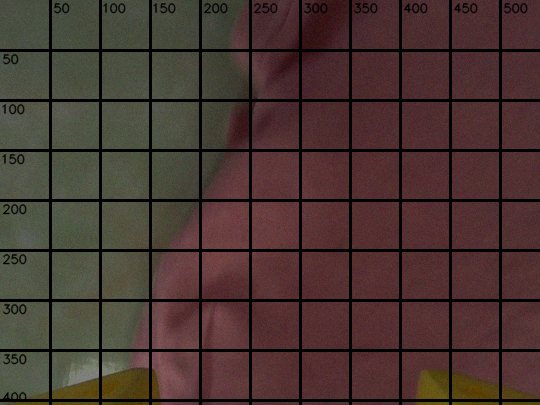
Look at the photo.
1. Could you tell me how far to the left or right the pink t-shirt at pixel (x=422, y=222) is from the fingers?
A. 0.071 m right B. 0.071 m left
A.
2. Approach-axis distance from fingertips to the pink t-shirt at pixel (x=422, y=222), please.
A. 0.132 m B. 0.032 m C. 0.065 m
A.
